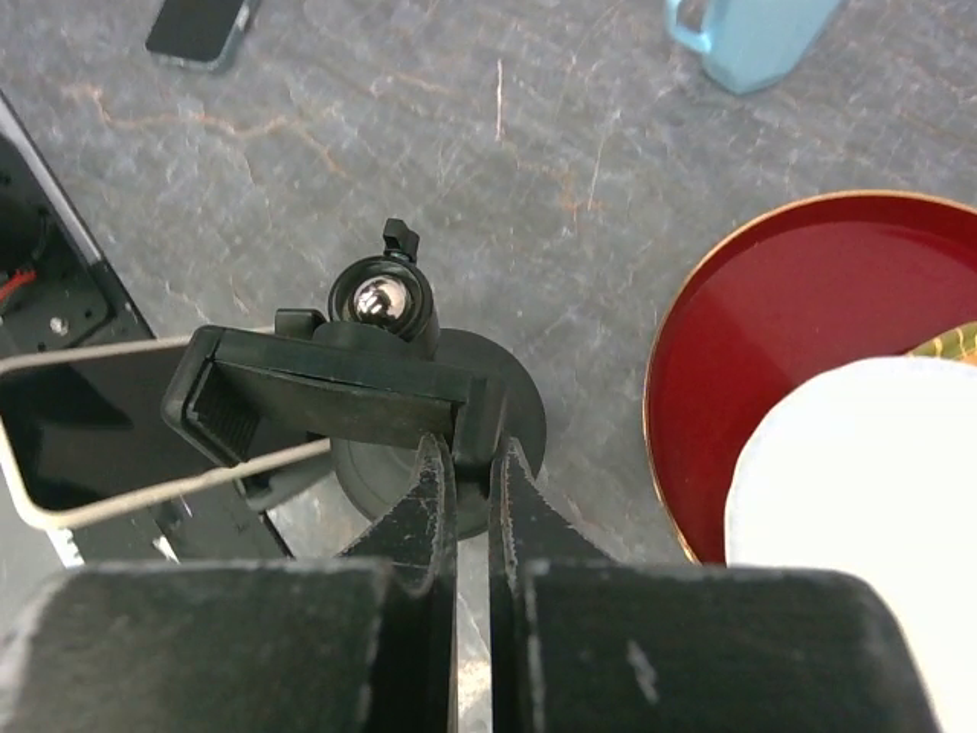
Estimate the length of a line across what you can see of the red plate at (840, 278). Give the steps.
True size ≈ 25.6 cm
Edges: (652, 468), (935, 198)
Size in the image = √((935 − 652)² + (468 − 198)²) = 391 px
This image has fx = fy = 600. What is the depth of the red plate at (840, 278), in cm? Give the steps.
Depth = focal length × true size / size in the image = 600 × 25.6 / 391 = 39.3 cm
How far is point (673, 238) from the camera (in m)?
0.42
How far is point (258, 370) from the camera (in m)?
0.13
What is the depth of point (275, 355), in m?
0.13
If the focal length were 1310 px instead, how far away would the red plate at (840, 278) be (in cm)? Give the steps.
Depth = focal length × true size / size in the image = 1310 × 25.6 / 391 = 85.8 cm
